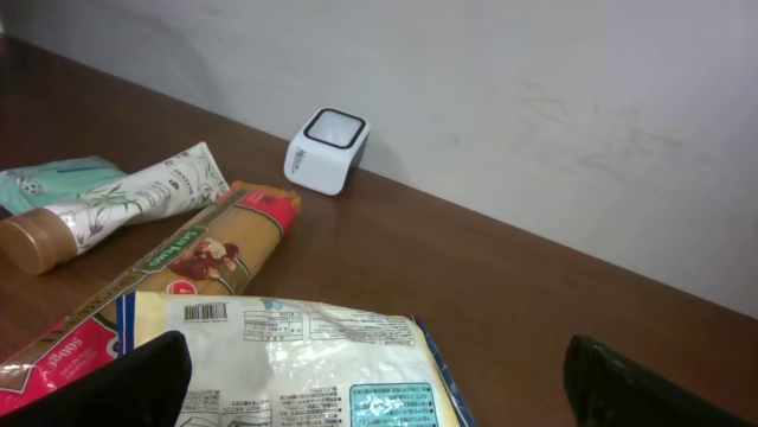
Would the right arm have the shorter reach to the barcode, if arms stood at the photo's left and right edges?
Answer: no
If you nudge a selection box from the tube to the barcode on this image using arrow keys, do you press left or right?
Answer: right
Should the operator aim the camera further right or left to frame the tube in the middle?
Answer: left
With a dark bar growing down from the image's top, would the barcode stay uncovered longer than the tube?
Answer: yes
